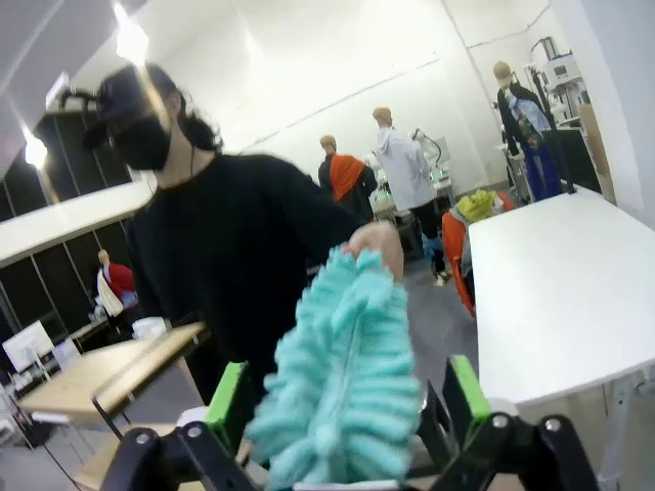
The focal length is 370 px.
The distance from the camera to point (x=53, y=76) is 54.8 in.
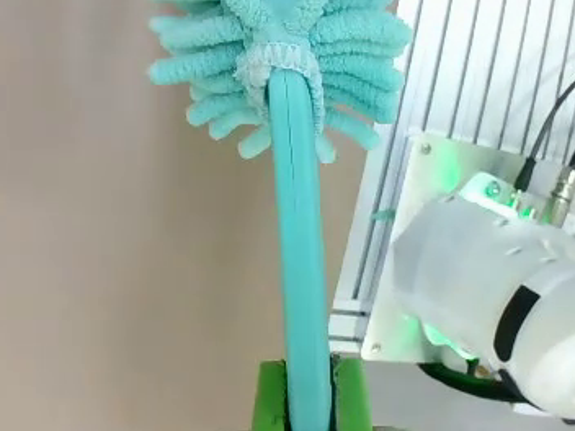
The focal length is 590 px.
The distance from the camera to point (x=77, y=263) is 14.8 in.
